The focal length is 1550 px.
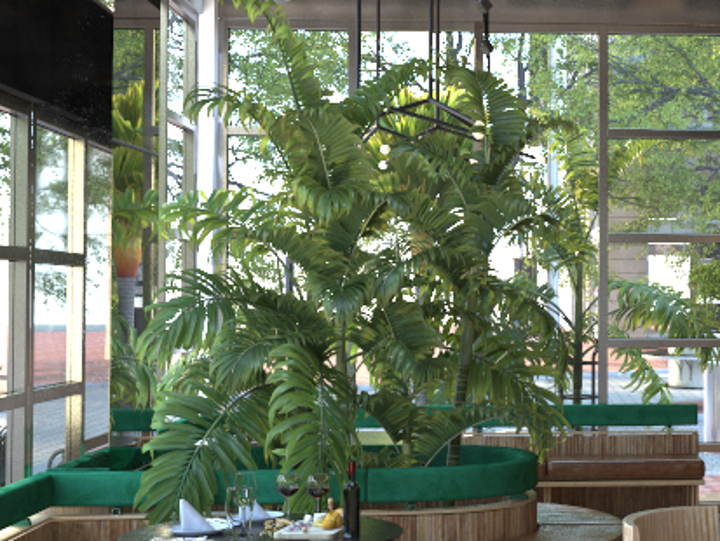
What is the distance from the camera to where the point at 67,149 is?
794cm

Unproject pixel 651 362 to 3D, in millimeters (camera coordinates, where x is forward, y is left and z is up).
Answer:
(11854, -2246, -715)

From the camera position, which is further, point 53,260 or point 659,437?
point 659,437

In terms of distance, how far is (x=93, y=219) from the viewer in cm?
792

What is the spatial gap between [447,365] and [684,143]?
4651mm

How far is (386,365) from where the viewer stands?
9029 mm

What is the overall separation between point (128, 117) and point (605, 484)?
4800mm

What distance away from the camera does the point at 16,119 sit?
7.90 metres

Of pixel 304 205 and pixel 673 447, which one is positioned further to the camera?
pixel 673 447

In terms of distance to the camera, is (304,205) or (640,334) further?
(640,334)

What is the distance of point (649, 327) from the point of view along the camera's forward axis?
11.9 m

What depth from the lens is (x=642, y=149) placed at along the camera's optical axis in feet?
39.0

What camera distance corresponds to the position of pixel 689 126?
38.9 feet

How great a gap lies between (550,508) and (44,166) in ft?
10.8

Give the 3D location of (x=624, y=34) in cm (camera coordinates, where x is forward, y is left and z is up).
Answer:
(1190, -205, 184)

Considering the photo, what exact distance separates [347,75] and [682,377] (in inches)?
137

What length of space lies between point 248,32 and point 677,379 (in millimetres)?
4250

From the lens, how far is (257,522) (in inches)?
261

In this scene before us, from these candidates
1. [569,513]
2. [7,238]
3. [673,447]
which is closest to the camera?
[7,238]

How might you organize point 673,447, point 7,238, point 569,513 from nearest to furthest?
point 7,238
point 569,513
point 673,447

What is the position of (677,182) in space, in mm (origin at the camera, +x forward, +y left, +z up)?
(11854, -2454, 686)

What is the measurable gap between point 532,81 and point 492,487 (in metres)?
4.98

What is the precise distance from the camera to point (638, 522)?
13.1 feet
